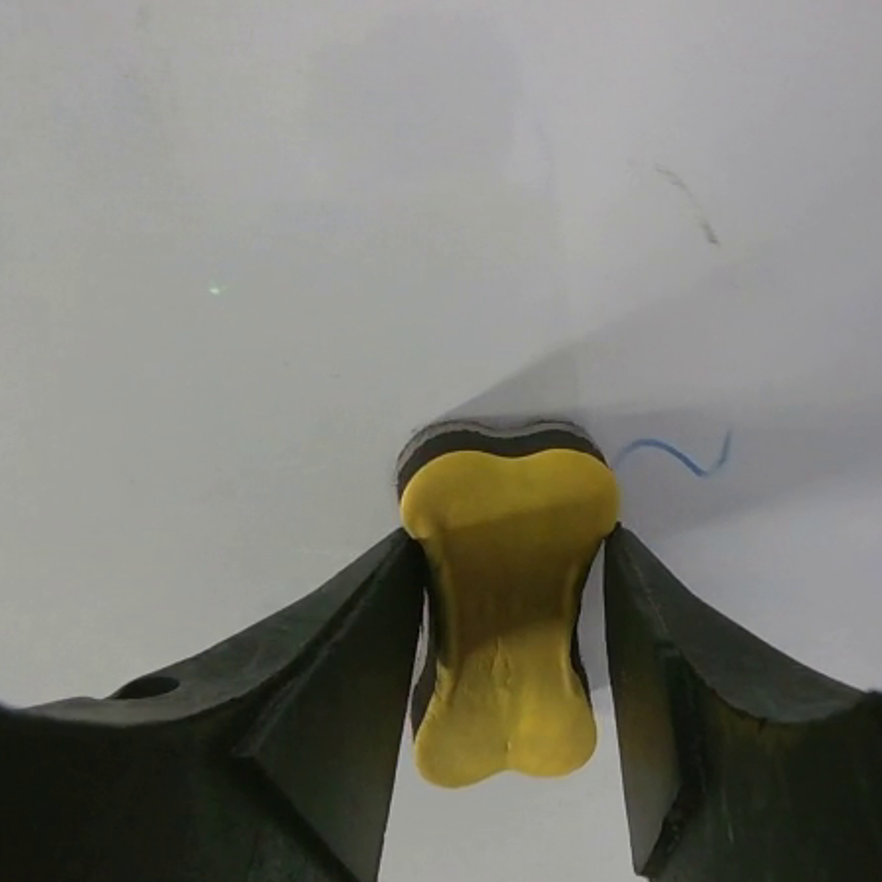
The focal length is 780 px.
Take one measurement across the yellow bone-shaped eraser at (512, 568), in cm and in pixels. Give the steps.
Physical span ~ 6.8 cm
Endpoints: (504, 429), (524, 775)
Span in pixels = sqrt((524 - 504)**2 + (775 - 429)**2) = 347 px
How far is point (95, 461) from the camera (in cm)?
14.7
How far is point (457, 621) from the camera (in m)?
0.14
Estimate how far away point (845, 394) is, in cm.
15.5
